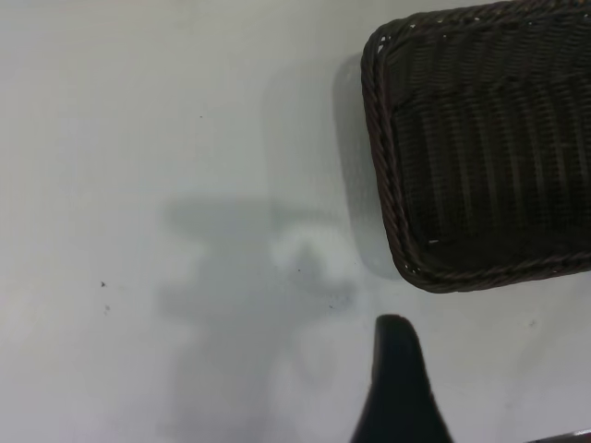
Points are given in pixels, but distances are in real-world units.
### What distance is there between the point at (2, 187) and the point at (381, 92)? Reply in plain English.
Straight-line distance, the point at (2, 187) to the point at (381, 92): 327 mm.

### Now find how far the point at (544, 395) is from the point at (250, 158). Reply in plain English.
The direct distance between the point at (250, 158) and the point at (544, 395) works out to 339 mm.

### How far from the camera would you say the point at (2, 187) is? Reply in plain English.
From the lens, the point at (2, 187) is about 486 mm away.

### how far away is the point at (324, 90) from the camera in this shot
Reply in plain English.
The distance from the camera to the point at (324, 90) is 508 mm.

